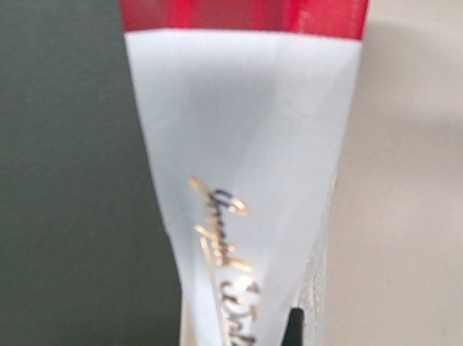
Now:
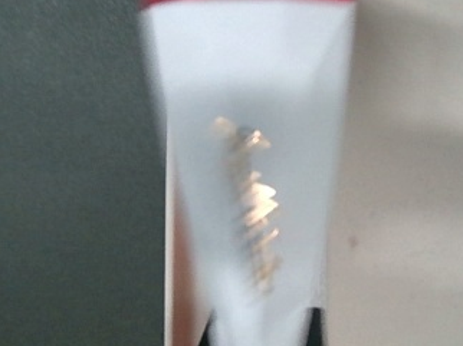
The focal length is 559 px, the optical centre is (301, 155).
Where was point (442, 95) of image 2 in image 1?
[407, 71]
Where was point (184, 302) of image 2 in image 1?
hidden
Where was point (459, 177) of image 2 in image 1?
[418, 135]
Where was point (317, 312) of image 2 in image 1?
on the gripper
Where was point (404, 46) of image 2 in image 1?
[380, 31]
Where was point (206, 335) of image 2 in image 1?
on the gripper
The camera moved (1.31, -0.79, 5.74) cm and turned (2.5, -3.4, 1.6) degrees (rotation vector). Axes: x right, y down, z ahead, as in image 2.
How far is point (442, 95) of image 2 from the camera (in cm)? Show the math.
In image 1: (407, 71)
Lens distortion: small
Corrected for the turn = (407, 71) rotated by (-2.5, 3.4, -1.6) degrees = (439, 91)
Shift in y = 91 - 95 = -4 px, too small to triangulate
Depth by eye ~ 21.0 cm
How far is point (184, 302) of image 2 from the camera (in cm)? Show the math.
In image 1: hidden, so can't triangulate
Depth by eye ~ 21.5 cm
